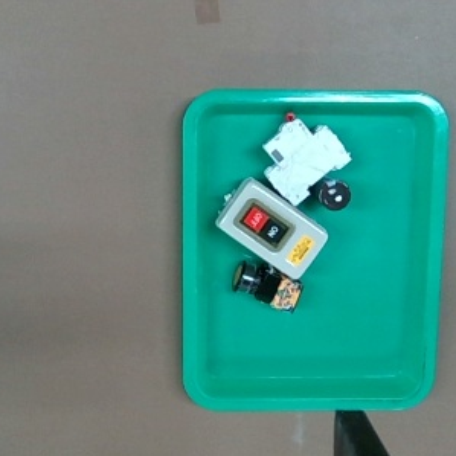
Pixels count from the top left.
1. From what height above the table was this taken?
The camera is 0.607 m above the table.
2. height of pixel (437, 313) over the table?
Relative to the table, the height of pixel (437, 313) is 0.022 m.
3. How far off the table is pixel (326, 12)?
Relative to the table, the height of pixel (326, 12) is 0.000 m.
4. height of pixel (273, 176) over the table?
Relative to the table, the height of pixel (273, 176) is 0.035 m.
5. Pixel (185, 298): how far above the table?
Relative to the table, the height of pixel (185, 298) is 0.020 m.
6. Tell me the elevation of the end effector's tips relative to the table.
The tool tip's height over the table is 0.452 m.
